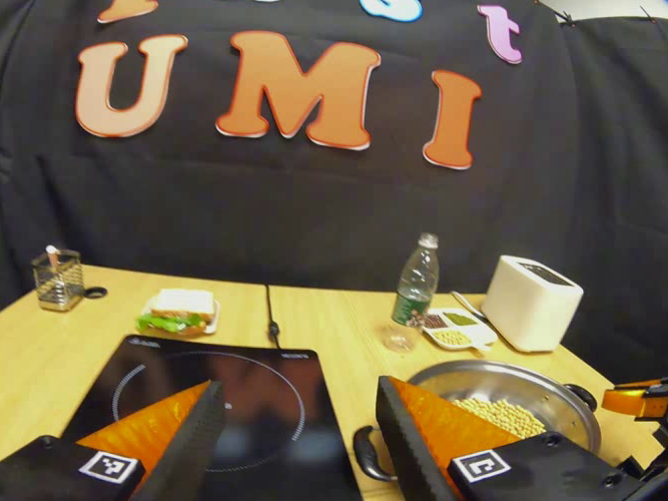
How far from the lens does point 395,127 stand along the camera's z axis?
0.716 meters

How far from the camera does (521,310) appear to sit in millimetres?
542

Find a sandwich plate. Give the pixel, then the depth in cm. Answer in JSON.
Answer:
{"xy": [178, 310], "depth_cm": 45.9}

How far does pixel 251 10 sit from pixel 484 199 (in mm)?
827

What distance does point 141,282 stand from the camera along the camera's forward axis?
61.5 cm

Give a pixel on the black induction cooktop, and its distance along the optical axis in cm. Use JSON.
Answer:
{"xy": [252, 461], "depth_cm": 22.3}

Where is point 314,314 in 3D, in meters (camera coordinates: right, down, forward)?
(-0.035, 0.142, 0.616)

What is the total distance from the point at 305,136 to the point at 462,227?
0.490 m

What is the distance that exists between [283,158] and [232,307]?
1.281 feet

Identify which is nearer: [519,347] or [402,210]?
[519,347]

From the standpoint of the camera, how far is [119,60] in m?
0.527

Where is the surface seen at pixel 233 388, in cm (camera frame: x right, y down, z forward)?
(-10.9, 18.0, 32.1)

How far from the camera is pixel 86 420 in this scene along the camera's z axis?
0.638 ft

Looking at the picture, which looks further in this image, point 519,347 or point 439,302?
point 439,302

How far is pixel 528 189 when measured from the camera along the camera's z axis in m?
0.816

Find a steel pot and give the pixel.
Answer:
[533, 381]

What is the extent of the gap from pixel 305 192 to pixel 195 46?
50.2 cm

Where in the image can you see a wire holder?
[58,279]

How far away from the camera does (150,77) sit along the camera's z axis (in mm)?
567

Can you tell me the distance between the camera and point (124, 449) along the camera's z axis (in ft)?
0.225

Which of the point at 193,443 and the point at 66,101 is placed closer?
the point at 193,443
